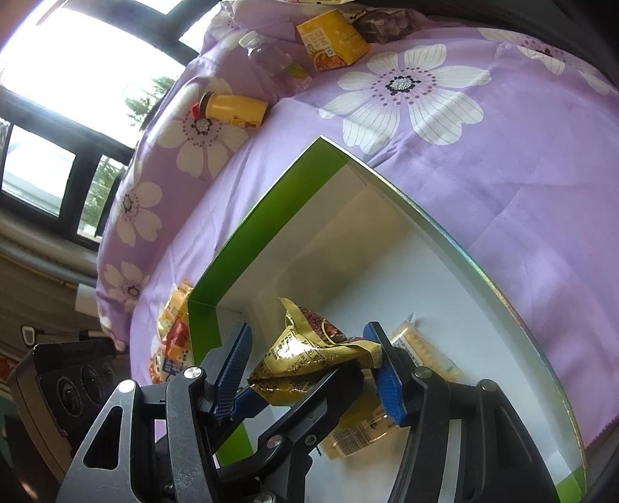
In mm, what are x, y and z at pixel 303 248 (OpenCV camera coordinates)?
(-4, -15, 230)

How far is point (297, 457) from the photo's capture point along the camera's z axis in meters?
0.07

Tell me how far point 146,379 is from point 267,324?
0.46 metres

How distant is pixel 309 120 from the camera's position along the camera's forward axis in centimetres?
29.6

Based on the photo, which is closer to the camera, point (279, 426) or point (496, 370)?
point (279, 426)

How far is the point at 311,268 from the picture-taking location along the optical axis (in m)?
0.22

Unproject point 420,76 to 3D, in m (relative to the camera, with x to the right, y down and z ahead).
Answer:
(0.147, -0.246, 0.212)

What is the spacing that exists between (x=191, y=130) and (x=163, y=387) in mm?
542

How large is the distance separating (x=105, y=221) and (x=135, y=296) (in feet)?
2.76

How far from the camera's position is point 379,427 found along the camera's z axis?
118mm

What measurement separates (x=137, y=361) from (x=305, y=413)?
0.67 meters

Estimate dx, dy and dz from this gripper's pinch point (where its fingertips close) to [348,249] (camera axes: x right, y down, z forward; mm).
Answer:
(33, -49, 69)

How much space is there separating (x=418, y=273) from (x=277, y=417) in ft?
0.56

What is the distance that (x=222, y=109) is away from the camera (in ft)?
1.25

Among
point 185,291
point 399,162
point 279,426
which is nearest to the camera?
point 279,426

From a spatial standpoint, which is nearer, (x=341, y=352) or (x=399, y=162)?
(x=341, y=352)

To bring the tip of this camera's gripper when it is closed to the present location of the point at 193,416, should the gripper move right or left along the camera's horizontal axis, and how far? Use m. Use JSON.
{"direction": "left", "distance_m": 0.035}

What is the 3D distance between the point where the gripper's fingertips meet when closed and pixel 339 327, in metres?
0.06

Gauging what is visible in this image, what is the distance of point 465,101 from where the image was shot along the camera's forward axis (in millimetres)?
166

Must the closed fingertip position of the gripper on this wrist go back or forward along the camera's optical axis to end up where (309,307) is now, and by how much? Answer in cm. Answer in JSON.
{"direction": "forward", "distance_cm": 7.6}

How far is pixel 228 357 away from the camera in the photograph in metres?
0.09

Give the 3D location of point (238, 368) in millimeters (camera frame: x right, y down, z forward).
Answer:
(-30, 44, 92)

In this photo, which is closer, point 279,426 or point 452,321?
point 279,426

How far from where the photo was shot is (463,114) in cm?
16.5

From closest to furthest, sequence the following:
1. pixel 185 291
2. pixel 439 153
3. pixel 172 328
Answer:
pixel 439 153 < pixel 172 328 < pixel 185 291

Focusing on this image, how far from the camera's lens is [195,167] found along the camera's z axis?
0.48m

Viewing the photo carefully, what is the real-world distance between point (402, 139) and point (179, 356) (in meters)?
0.37
